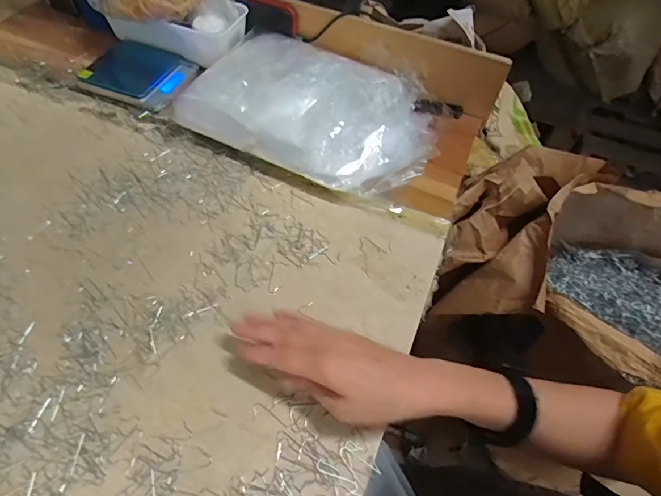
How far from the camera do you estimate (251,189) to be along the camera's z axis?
0.490m

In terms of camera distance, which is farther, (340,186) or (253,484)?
(340,186)

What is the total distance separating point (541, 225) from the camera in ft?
1.746

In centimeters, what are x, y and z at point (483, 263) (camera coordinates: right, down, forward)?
(20.0, 2.0, 55.5)

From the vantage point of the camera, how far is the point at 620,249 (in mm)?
674

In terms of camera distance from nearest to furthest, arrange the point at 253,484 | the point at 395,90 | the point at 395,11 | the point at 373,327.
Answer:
the point at 253,484, the point at 373,327, the point at 395,90, the point at 395,11

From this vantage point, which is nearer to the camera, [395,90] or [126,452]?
[126,452]

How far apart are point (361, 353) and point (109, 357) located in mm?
219

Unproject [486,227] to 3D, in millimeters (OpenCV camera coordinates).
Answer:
(201, -27, 548)

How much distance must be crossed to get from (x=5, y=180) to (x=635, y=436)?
655 millimetres

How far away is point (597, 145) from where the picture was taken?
1.410m

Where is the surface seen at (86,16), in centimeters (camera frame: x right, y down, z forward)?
(-36.5, -34.6, 63.6)

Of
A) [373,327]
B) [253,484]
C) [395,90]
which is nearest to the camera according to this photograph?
[253,484]

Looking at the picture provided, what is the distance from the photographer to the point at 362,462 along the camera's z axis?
0.339 meters

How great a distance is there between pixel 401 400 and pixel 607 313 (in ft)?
1.547

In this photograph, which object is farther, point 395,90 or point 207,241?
point 395,90

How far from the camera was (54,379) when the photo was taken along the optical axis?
355mm

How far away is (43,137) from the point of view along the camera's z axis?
0.510 metres

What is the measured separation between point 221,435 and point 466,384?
0.201m

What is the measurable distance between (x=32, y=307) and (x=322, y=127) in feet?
1.118

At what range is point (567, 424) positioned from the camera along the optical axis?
353 millimetres

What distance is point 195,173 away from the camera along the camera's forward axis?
1.632 ft

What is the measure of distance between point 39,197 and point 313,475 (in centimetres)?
40.1
